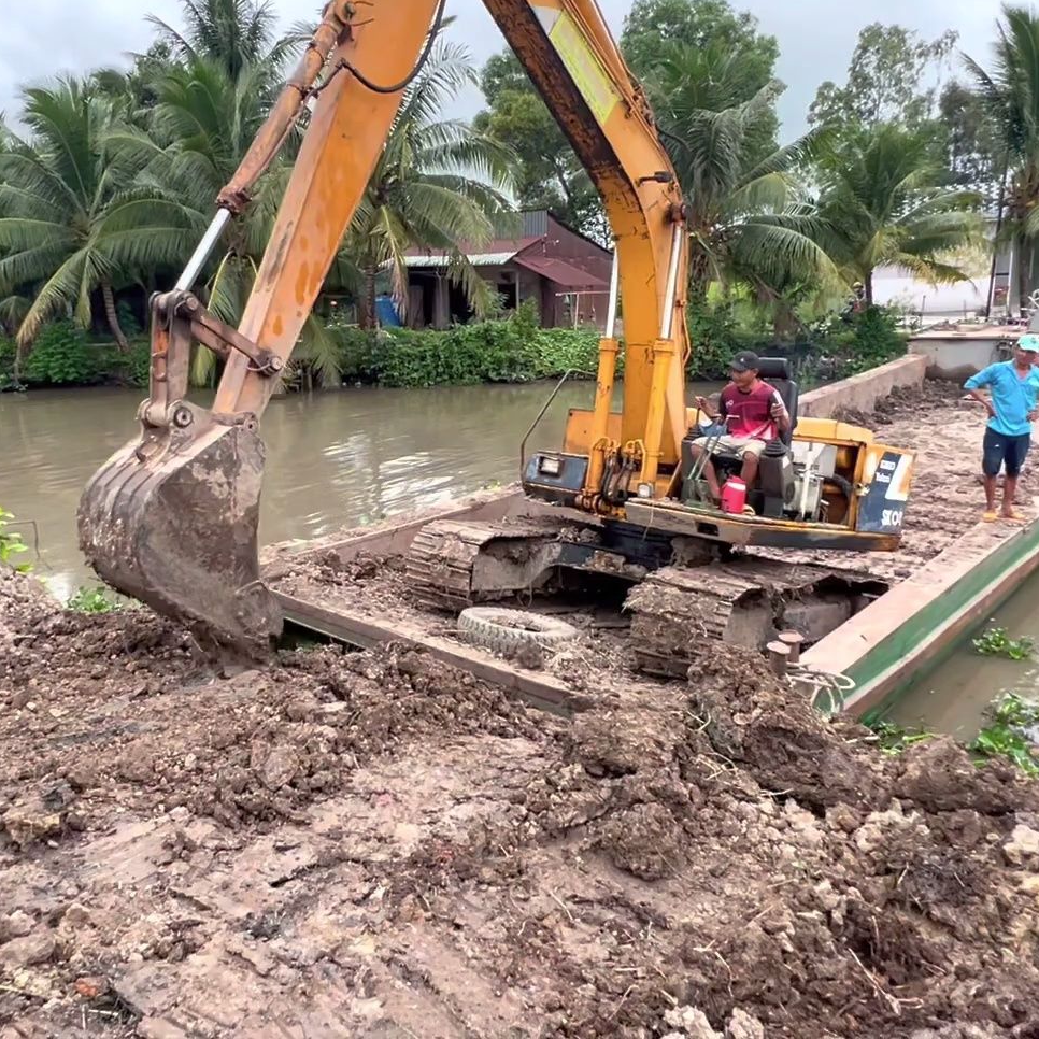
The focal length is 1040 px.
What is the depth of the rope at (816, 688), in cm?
420.7
